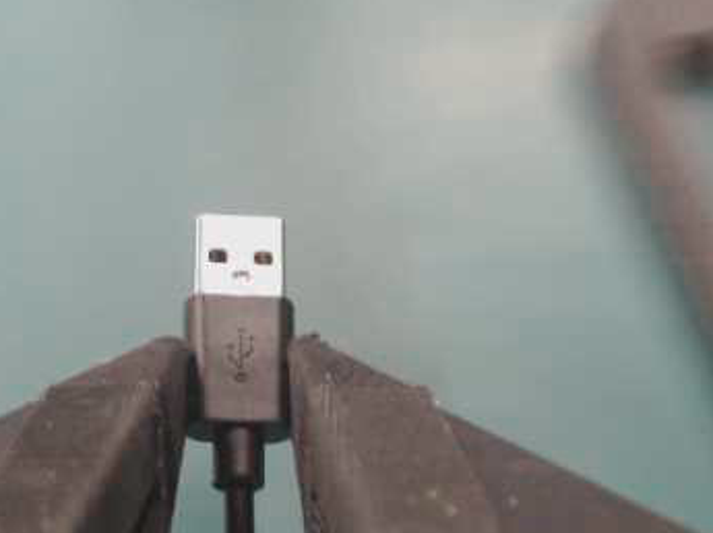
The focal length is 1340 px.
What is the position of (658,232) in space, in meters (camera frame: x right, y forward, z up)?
(0.049, 0.224, 0.005)

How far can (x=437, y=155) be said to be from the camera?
231mm

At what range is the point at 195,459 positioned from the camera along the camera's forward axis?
0.634 feet

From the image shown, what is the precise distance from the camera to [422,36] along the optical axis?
24.8 cm

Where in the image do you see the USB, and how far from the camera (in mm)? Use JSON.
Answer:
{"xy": [240, 300], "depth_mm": 167}

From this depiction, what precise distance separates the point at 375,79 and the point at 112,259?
0.197 feet

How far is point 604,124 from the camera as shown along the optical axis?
238mm

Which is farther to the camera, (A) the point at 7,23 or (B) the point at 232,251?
(A) the point at 7,23

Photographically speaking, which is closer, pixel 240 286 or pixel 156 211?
pixel 240 286

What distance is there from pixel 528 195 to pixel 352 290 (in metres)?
0.036

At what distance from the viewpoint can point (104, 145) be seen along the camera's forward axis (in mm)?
224

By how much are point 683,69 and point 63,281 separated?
0.370 feet

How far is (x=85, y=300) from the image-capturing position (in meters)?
0.205

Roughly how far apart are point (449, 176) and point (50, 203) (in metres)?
0.066

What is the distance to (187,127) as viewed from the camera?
229 mm

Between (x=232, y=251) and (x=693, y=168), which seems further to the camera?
(x=693, y=168)

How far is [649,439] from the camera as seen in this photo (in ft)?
0.657

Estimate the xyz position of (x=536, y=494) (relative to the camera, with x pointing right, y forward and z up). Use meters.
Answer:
(0.013, 0.096, -0.016)
